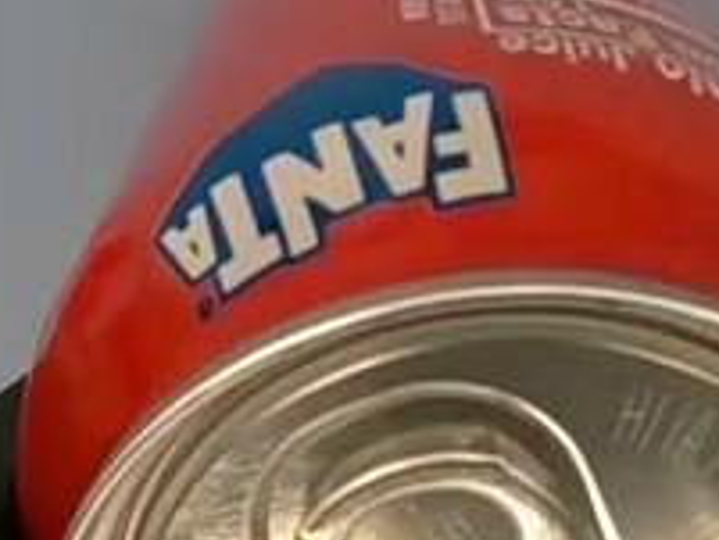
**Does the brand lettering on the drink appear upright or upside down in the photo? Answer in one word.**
Upside-down

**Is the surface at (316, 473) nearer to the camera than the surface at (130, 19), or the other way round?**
surface at (316, 473)

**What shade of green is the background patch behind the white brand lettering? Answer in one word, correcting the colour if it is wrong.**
Blue

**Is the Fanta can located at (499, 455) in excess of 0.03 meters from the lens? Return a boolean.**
true

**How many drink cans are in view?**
Just one

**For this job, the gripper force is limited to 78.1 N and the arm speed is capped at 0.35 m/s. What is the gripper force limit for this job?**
The gripper force is limited to 78.1 N.

